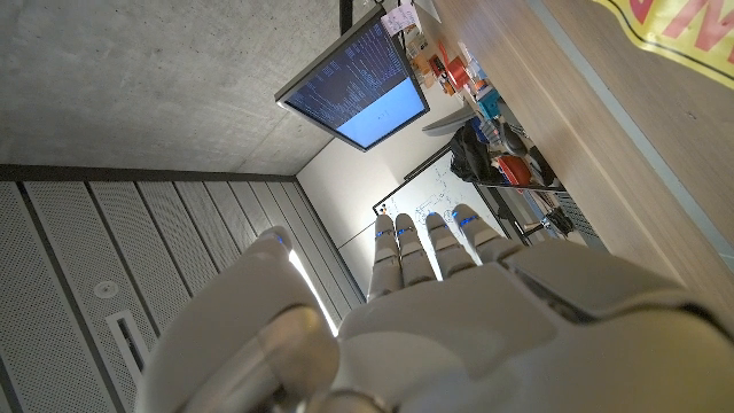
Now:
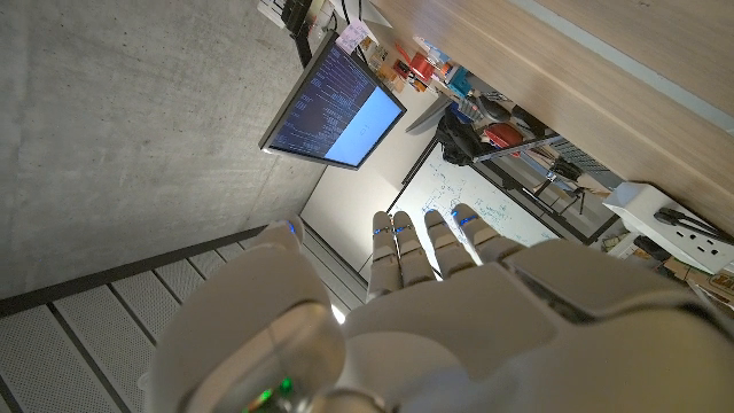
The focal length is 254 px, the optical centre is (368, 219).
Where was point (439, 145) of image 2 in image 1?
[450, 153]
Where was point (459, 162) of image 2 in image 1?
[464, 177]
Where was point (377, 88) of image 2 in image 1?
[408, 79]
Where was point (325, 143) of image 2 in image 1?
[341, 116]
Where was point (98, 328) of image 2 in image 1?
[65, 223]
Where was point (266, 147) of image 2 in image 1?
[282, 101]
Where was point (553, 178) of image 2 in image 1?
[546, 224]
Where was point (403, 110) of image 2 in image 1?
[426, 108]
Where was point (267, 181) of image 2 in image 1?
[273, 132]
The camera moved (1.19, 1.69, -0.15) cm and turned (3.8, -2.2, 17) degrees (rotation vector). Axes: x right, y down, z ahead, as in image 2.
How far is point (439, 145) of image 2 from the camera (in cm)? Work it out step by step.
In image 1: (450, 153)
Lens distortion: small
Without the rotation = (450, 153) rotated by (-3.8, 2.2, -17) degrees = (439, 148)
Disparity in y = 148 - 145 = 3 px, too small to triangulate
Depth: about 195.0 cm
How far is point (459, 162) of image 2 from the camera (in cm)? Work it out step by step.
In image 1: (464, 177)
Lens distortion: small
Without the rotation = (464, 177) rotated by (-3.8, 2.2, -17) degrees = (460, 166)
Disparity in y = 166 - 162 = 4 px, too small to triangulate
Depth: about 166.4 cm
